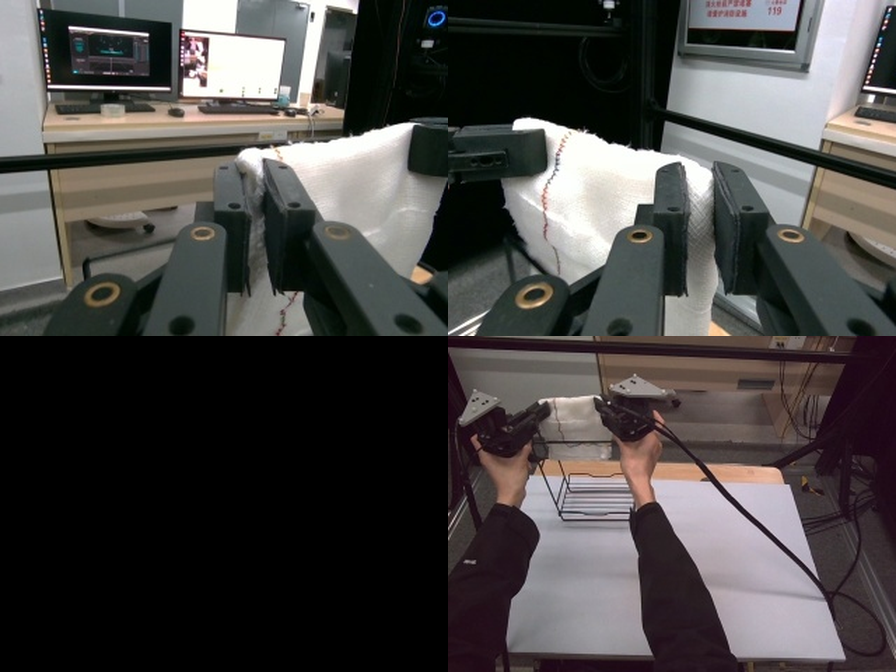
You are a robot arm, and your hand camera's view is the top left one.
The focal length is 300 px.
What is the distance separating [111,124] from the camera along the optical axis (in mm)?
1181

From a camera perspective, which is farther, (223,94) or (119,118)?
(223,94)

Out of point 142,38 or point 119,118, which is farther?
point 142,38

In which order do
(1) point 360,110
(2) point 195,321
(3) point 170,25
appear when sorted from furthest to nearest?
(3) point 170,25, (1) point 360,110, (2) point 195,321

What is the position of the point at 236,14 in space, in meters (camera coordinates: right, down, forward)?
(0.191, -2.228, 4.387)

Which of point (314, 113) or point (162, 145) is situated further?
point (314, 113)

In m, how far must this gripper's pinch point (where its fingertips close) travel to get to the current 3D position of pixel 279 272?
0.040

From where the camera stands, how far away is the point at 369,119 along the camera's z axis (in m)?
1.420

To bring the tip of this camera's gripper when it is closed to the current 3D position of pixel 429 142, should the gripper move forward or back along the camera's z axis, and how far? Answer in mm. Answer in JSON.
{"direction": "forward", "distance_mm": 28}

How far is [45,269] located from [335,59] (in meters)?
2.264

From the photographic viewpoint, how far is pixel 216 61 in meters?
1.642

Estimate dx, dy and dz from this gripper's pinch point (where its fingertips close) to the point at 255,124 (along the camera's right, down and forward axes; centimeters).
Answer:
(14.4, -22.1, 136.5)

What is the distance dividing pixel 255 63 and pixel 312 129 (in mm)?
495

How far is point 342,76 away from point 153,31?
1379mm

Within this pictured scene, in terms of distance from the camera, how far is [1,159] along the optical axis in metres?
0.791

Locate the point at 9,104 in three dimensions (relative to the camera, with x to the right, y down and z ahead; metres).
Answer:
(-0.721, -0.214, 0.992)

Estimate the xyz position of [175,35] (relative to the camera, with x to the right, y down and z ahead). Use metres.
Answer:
(-0.274, -0.748, 1.701)

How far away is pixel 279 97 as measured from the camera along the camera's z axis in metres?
2.000

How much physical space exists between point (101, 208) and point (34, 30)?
29.58 inches

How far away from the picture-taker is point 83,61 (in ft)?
4.602

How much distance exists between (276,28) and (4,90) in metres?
4.533

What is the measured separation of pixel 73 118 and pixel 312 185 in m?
1.283

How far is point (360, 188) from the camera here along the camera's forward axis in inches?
5.20

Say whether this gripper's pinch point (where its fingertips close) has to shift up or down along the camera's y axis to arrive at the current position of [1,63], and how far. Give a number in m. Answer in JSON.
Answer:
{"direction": "up", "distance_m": 0.342}

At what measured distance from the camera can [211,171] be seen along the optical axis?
149.1 centimetres

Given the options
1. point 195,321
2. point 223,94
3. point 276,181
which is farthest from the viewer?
point 223,94

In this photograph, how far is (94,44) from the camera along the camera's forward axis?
1.404m
